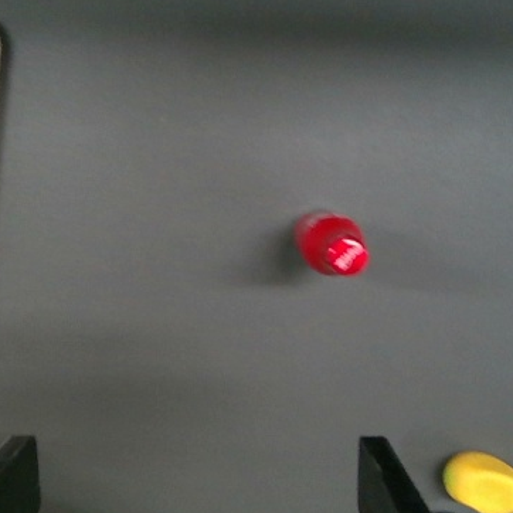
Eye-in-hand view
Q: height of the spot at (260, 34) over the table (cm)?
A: 0.0
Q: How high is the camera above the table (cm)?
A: 56.8
